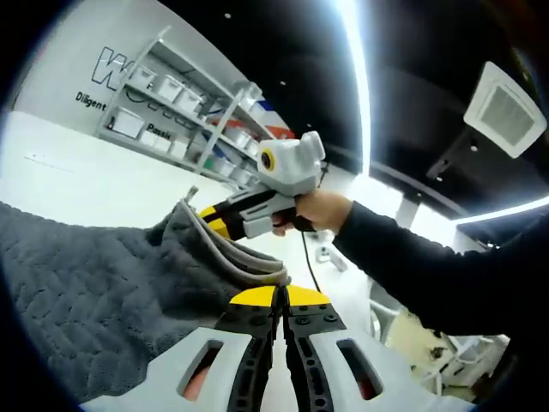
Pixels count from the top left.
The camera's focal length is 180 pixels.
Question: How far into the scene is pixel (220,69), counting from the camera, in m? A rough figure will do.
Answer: ~2.32 metres

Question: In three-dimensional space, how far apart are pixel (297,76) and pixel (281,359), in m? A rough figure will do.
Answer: ~3.41 metres

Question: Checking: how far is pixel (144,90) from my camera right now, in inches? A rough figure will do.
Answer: ~48 inches

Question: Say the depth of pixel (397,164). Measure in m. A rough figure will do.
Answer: ~4.10 metres

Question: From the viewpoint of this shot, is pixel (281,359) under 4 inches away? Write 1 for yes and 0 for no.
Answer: 0

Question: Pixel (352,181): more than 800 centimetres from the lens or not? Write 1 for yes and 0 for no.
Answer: 0

